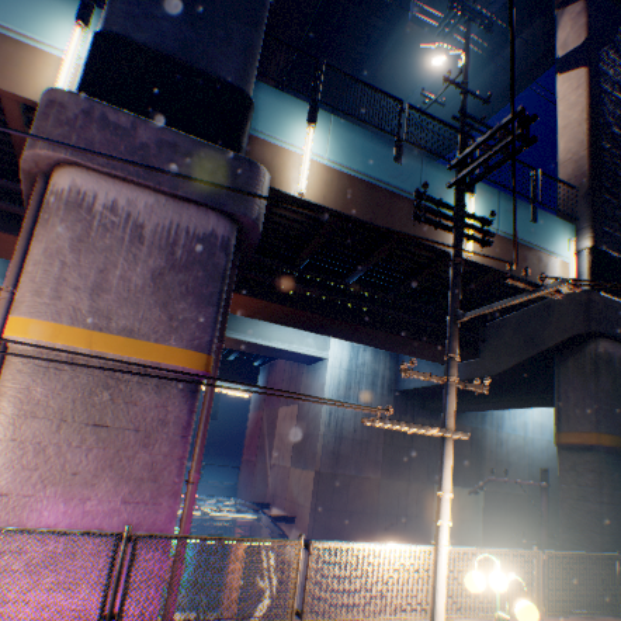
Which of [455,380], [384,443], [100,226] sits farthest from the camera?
[384,443]

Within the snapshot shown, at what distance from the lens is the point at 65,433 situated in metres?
7.21

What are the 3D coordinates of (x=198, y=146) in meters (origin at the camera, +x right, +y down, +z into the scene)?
(-2.16, -3.15, 9.23)

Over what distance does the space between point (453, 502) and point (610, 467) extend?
10.1 m

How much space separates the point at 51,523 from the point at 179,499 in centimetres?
189

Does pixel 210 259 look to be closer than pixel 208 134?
Yes

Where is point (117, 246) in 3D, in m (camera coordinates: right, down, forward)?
(-3.38, -1.08, 8.22)

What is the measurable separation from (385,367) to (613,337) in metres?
9.85

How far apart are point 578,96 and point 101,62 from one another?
50.2 ft

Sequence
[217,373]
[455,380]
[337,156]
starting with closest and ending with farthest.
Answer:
[455,380]
[217,373]
[337,156]

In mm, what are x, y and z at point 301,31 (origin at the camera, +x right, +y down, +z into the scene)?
(-393, -13993, 24169)

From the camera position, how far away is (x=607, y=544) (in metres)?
11.1

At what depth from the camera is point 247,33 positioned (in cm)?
1056

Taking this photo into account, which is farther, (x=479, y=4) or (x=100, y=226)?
(x=479, y=4)

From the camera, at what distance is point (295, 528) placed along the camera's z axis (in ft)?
61.2

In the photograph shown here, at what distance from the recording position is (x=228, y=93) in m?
9.88

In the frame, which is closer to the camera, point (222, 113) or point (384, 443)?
point (222, 113)

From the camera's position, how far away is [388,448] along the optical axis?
1988 cm

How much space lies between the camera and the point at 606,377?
12.5m

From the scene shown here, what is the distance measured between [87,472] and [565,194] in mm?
16159

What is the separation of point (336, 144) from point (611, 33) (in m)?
13.3

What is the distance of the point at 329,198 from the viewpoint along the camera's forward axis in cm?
1116

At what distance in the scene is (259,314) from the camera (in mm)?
14905
